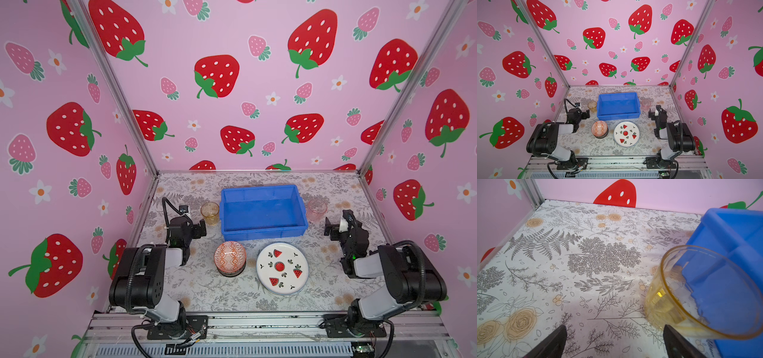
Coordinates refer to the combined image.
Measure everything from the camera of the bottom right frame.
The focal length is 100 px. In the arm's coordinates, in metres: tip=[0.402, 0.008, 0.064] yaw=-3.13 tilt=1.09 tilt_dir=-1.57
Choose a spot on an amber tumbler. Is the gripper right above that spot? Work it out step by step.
Amber tumbler: at (701, 294)
Going straight down, the gripper lands at: (613, 337)
Error right in the image ≈ 0.140 m
Error up in the image ≈ 0.053 m
Image right, in the arm's axes = (cos(yaw), sin(yaw)) = (cos(-3.13), sin(-3.13)) = (-1.000, -0.012)
Image up, in the arm's axes = (-sin(yaw), cos(yaw)) = (0.012, -1.000)
Move = error right × image right + error up × image up = 0.140 × (-1.000, -0.012) + 0.053 × (0.012, -1.000) = (-0.139, -0.055) m
New position = tip + move = (0.402, 0.008) + (-0.139, -0.055) = (0.263, -0.047) m
Length of the move = √((-0.139)² + (-0.055)²) = 0.149 m
Lined up (within 0.02 m)? 0.149 ≥ 0.02, so no
